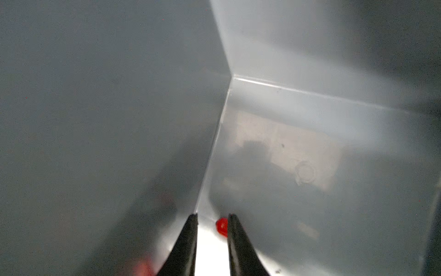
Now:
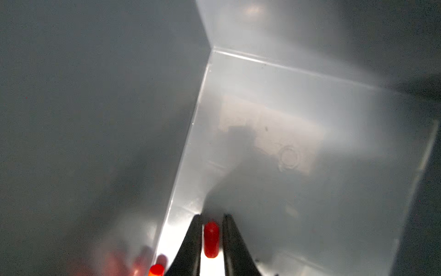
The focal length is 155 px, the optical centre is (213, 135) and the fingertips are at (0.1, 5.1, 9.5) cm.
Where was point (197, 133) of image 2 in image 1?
[220, 149]
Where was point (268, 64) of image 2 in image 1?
[283, 88]
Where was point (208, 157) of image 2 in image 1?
[229, 171]
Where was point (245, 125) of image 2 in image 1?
[263, 142]
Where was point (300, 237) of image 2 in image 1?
[318, 250]
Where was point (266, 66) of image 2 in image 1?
[281, 90]
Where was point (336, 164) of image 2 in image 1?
[354, 179]
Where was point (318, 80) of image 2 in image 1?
[331, 102]
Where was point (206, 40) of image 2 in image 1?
[228, 69]
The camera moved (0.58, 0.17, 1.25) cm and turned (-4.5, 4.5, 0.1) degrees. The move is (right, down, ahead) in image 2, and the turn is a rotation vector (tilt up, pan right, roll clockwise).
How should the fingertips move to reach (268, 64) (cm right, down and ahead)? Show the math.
Same point in image 1: (283, 88)
Lens distortion: small, but non-square pixels can throw off triangulation
Estimated depth ≈ 9.4 cm
Right of the camera ≈ 3.3 cm
Down from the camera ≈ -4.0 cm
From the fingertips = (right, down, depth) − fingertips = (3.3, -4.0, 9.4) − (0.1, 5.1, 9.5) = (3.2, -9.1, -0.1) cm
Between the fingers? no
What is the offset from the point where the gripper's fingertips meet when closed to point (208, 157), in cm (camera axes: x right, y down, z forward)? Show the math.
Same point in image 1: (229, 171)
Lens distortion: small
With the camera's turn undone = (229, 171) rotated by (4.5, -4.5, -0.1) degrees = (217, 158)
Disparity in x = 217 − 208 = 9 px, too small to triangulate
Estimated depth ≈ 9.9 cm
Right of the camera = (x − centre x) × depth ÷ focal length = (208 − 213) × 9.9 ÷ 155 = -0.3 cm
Down from the camera = (y − centre y) × depth ÷ focal length = (157 − 135) × 9.9 ÷ 155 = 1.4 cm
From the fingertips = (right, down, depth) − fingertips = (-0.3, 1.4, 9.9) − (0.1, 5.1, 9.5) = (-0.4, -3.7, 0.4) cm
Between the fingers? no
